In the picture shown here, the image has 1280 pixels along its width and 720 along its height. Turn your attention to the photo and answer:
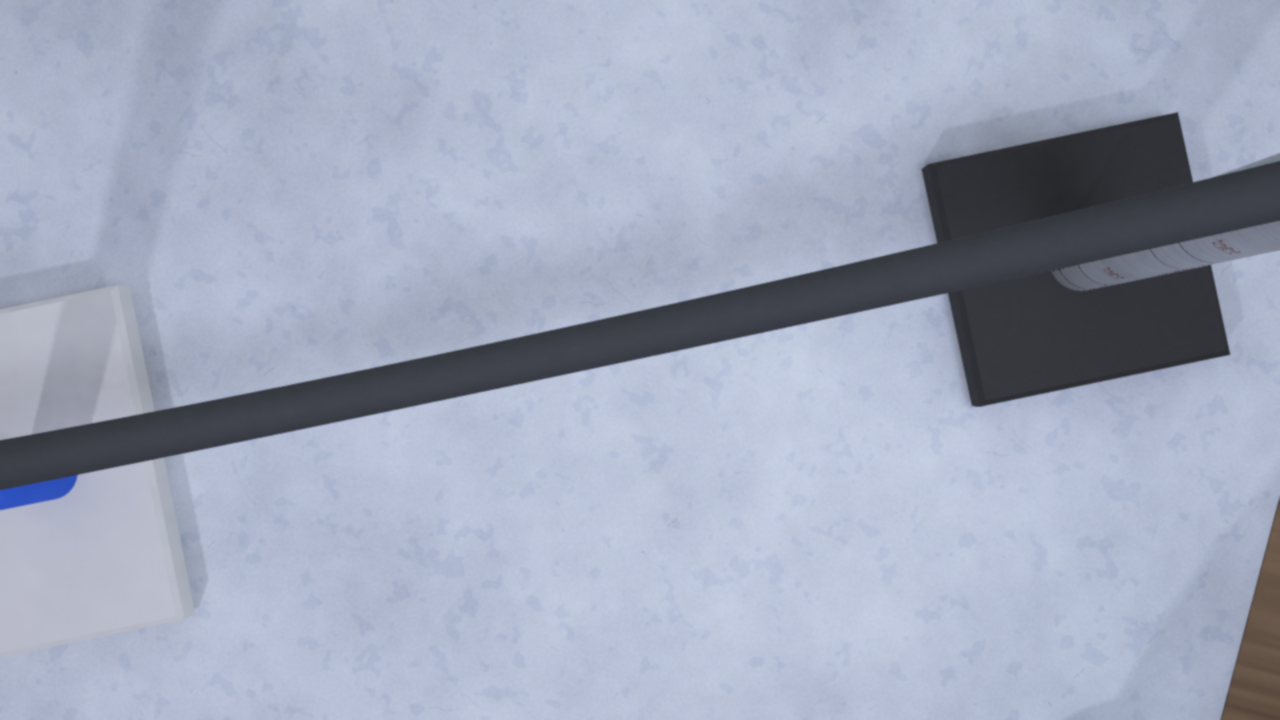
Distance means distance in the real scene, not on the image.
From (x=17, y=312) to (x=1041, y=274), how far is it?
1.199ft

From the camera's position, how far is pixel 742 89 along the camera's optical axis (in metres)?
0.466

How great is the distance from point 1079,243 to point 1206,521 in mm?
244

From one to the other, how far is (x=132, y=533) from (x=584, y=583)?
0.162 metres

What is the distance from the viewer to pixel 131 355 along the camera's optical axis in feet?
1.482

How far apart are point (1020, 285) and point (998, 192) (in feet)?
0.112

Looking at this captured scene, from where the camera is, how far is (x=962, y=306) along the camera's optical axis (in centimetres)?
45.0

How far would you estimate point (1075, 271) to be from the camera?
42.8 cm

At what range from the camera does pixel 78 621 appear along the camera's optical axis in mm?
448

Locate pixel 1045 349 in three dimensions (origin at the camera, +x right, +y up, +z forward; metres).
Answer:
(0.144, 0.004, 0.449)

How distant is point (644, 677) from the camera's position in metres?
0.462

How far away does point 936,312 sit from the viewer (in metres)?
0.464

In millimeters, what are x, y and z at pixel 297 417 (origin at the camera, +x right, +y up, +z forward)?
(-83, -14, 306)

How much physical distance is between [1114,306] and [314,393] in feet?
0.943

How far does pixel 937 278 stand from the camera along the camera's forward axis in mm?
278

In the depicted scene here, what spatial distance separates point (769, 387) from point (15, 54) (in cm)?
30.5

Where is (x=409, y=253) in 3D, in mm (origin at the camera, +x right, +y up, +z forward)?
(-85, 39, 465)

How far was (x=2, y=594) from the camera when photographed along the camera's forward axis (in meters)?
0.448
